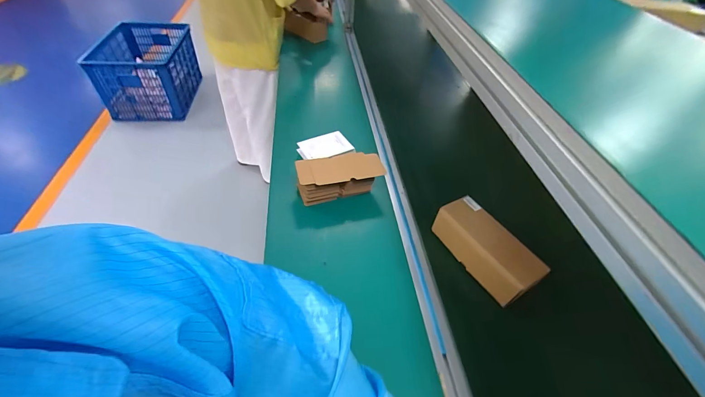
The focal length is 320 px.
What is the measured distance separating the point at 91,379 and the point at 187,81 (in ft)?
9.149

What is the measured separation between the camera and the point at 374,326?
2.308 ft

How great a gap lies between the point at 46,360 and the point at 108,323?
0.069 ft

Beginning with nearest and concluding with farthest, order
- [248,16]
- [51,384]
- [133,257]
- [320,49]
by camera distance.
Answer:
[51,384] < [133,257] < [248,16] < [320,49]

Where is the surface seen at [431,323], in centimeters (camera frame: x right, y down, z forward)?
(14.9, 23.8, 60.0)

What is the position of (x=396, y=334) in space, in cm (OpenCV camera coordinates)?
(9.6, 29.5, 68.7)

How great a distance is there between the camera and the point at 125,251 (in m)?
0.173

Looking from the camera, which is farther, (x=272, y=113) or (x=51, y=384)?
(x=272, y=113)

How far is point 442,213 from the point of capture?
69.4cm

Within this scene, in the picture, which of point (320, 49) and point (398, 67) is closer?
point (320, 49)

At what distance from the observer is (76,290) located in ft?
0.457

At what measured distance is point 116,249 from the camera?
0.169 m

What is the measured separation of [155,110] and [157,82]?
218mm

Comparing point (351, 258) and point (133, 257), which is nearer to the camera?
point (133, 257)

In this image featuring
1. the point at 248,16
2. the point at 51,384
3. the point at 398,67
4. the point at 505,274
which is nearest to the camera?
the point at 51,384

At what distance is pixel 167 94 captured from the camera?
210.8cm

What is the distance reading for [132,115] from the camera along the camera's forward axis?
2.207m

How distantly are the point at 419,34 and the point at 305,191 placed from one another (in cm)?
129.7

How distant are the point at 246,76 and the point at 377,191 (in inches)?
36.73

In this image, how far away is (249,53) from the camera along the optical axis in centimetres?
128.3

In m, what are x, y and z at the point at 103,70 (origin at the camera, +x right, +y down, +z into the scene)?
(-1.569, -0.802, 1.985)

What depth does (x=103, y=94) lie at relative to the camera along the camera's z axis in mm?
2108

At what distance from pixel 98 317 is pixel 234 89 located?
58.98 inches
